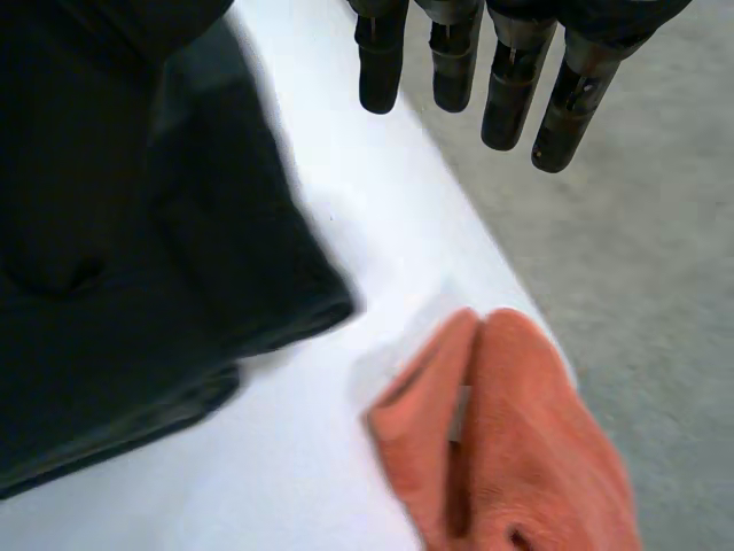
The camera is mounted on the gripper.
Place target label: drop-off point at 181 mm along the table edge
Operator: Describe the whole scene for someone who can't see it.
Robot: A white surface runs diagonally through the view, with dark fabric on the left and a crumpled orange cloth at the lower right. Black robotic fingers reach in from the top edge. Beyond the surface is a plain grey floor.
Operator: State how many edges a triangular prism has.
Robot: Nine edges
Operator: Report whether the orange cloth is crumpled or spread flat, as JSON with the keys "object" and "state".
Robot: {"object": "orange cloth", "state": "crumpled"}
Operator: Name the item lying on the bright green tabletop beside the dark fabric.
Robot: The surface is white, not bright green, and an orange cloth lies on it near the dark fabric.
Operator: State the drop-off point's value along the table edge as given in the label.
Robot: 181 mm
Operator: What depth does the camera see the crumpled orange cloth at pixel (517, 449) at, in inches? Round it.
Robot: 9
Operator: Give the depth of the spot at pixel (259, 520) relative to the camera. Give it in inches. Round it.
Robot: 7
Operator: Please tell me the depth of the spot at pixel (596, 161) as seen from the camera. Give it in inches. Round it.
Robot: 21
